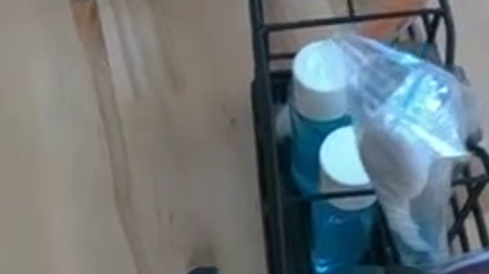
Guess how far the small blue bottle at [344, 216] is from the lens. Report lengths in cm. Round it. 23 cm
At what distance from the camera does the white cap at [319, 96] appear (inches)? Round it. 9 in
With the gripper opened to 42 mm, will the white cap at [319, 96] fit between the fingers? Yes
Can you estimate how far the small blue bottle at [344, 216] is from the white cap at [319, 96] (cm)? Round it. 5 cm
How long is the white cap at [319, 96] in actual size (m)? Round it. 0.03 m
